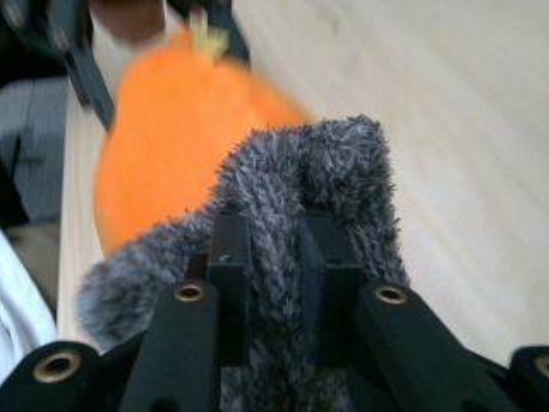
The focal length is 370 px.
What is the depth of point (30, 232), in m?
0.356
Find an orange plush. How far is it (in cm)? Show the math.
Position in the image: (194, 102)
Edge pixels: (95, 190), (247, 70)
Size in the image = sqrt((247 - 95)^2 + (190 - 70)^2) = 194 px
True size: about 8.0 cm
Depth = focal length * true size / size in the image = 370 * 8.0 / 194 = 15.3 cm
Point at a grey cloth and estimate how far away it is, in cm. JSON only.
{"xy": [311, 165], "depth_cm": 9.8}
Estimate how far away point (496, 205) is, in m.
0.216
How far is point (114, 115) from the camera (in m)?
0.159
